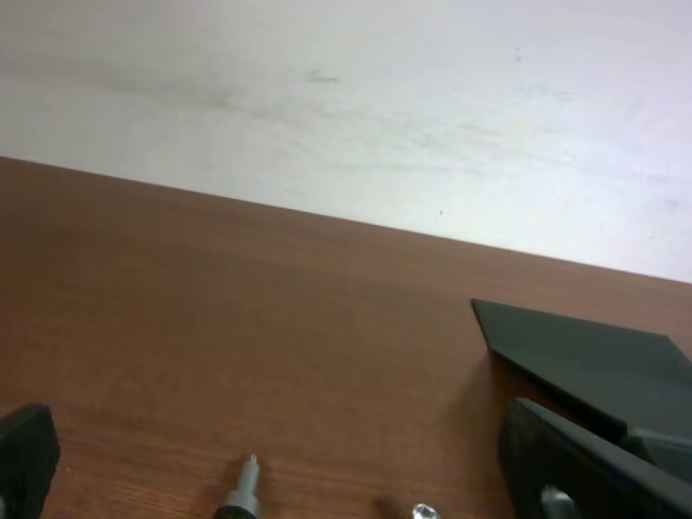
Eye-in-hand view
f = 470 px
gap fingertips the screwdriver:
0.174 m.
